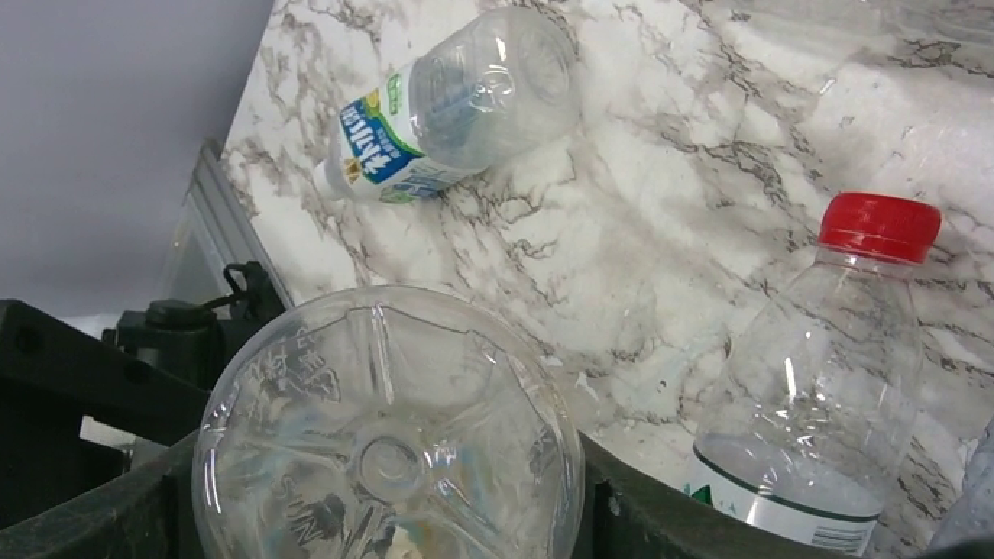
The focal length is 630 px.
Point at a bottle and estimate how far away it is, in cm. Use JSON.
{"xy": [806, 422], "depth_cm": 25.0}
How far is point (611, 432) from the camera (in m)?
0.322
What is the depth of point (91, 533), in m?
0.078
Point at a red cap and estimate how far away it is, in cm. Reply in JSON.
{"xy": [883, 226], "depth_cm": 19.6}
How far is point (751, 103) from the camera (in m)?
0.269
